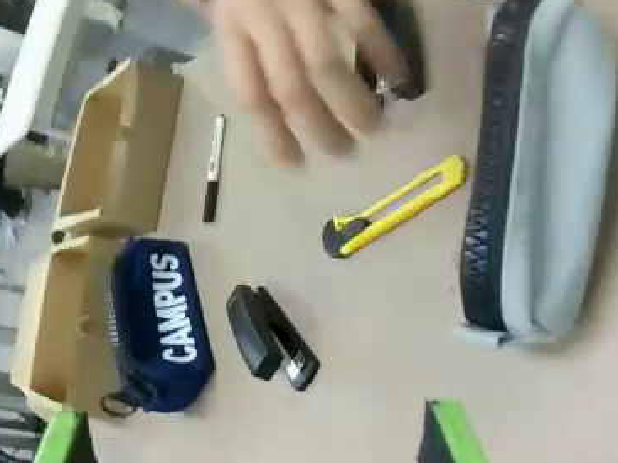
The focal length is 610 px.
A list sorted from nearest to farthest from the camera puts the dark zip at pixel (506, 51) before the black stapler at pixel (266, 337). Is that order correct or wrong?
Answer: Correct
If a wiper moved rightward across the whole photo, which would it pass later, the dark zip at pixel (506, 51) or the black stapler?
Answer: The dark zip
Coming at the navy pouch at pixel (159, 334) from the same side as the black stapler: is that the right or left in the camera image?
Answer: Right
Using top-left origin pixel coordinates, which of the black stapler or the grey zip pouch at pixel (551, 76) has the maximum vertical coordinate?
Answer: The black stapler
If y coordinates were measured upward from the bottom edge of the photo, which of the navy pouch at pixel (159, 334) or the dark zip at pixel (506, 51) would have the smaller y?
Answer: The navy pouch
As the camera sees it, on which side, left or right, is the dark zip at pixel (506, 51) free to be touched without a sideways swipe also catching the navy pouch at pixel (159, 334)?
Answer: Right
